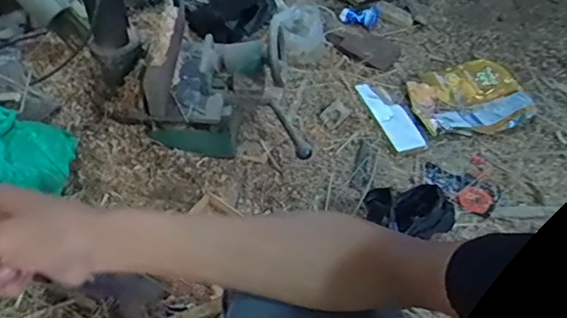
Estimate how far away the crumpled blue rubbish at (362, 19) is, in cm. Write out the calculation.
Endpoints: (338, 18), (380, 15)
Physical size ~ 11.2 cm
Size in the image = sqrt((380 - 338)**2 + (18 - 15)**2) = 42 px
Focal length ~ 550 px
Distance = focal length * physical size / size in the image = 550 * 11.2 / 42 = 146.7 cm
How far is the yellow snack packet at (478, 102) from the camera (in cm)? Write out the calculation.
Endpoints: (414, 113), (521, 86)
Physical size ~ 26.3 cm
Size in the image = sqrt((521 - 414)**2 + (113 - 86)**2) = 110 px
Distance = focal length * physical size / size in the image = 550 * 26.3 / 110 = 131.5 cm
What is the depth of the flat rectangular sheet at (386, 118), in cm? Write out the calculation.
Endpoints: (368, 83), (412, 150)
Physical size ~ 18.3 cm
Size in the image = sqrt((412 - 368)**2 + (150 - 83)**2) = 80 px
Distance = focal length * physical size / size in the image = 550 * 18.3 / 80 = 125.8 cm
